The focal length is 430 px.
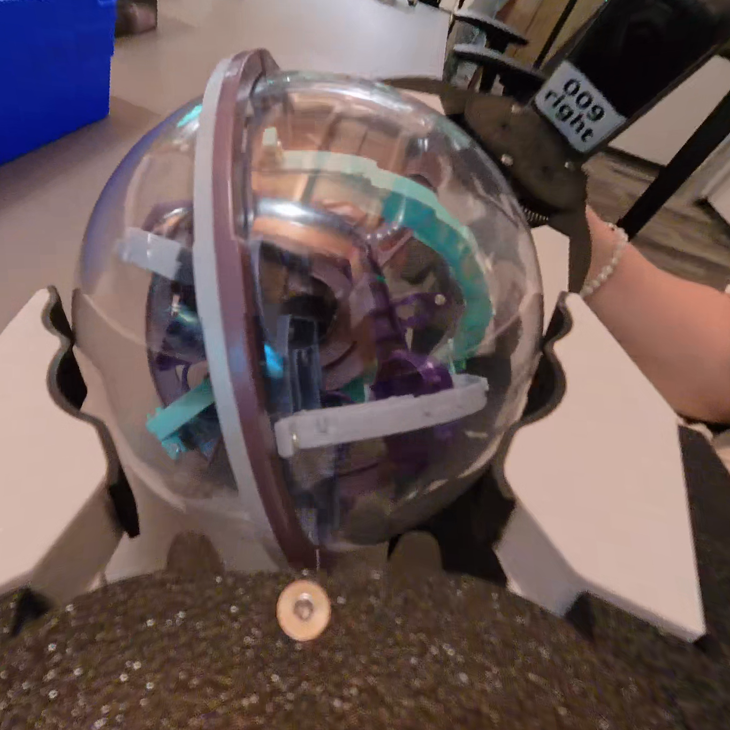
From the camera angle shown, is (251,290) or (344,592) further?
(251,290)

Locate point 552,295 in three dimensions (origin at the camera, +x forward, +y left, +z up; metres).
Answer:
(0.196, -0.078, 0.032)

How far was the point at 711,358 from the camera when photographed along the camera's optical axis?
33.9 centimetres

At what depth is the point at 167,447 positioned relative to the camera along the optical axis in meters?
0.097

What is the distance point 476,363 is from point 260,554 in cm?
12.4

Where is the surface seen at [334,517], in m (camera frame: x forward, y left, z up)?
(0.105, 0.008, -0.035)

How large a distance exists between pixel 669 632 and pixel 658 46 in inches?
8.19

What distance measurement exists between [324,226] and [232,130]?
2.9 centimetres

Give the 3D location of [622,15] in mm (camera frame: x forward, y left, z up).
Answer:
(174, -102, 142)

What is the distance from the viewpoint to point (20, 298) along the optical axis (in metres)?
0.205

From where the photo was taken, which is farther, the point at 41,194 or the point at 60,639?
the point at 41,194

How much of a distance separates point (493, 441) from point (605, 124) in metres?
0.182

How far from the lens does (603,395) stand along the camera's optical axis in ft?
0.310

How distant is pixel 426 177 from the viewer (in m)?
0.108

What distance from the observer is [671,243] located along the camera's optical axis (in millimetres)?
2792

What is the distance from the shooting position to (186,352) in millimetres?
89

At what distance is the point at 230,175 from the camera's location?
0.267 feet

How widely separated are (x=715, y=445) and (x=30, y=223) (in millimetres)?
468

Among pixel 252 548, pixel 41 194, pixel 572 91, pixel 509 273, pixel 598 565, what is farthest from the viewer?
pixel 41 194

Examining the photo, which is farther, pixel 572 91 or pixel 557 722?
pixel 572 91

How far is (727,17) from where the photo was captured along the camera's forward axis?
15.4 centimetres

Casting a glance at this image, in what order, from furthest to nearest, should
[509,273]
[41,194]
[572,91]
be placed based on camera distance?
[41,194]
[572,91]
[509,273]
